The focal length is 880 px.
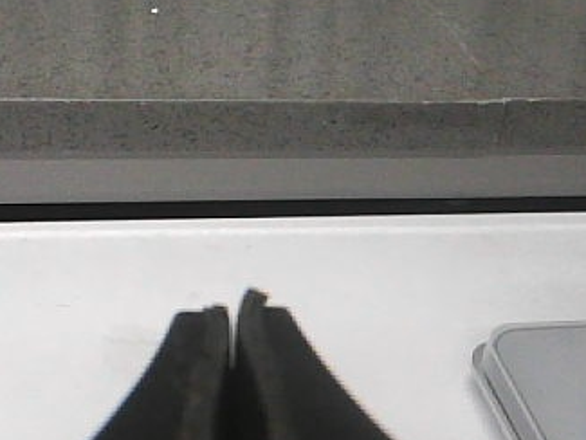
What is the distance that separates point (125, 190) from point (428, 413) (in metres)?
0.254

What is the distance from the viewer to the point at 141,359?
0.505m

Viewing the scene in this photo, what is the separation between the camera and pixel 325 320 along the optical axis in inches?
21.64

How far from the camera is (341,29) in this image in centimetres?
69.3

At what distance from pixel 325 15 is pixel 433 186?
0.564ft

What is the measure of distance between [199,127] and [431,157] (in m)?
0.172

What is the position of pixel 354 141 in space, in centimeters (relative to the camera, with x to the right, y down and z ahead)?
(4.2, -5.4, 60.5)

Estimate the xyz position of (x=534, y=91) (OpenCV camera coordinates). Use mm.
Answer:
(168, -90, 626)

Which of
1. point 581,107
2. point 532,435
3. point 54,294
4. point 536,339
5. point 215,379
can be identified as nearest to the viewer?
point 215,379

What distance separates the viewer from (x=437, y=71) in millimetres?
641

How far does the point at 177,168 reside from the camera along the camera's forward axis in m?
0.606

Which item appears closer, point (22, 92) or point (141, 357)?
point (141, 357)

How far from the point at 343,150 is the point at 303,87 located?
2.02 inches

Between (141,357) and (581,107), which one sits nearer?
(141,357)

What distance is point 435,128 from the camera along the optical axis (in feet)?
2.006

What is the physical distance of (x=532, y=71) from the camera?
656 millimetres

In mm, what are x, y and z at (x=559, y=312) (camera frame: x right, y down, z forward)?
(168, 58, 580)

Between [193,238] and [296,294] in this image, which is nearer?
[296,294]

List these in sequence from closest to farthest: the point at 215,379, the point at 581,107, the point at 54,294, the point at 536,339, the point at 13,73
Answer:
the point at 215,379 → the point at 536,339 → the point at 54,294 → the point at 13,73 → the point at 581,107

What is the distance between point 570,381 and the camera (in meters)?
0.474

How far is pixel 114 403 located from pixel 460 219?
0.991 feet

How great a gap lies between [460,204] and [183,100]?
229mm

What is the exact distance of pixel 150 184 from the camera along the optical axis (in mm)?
611
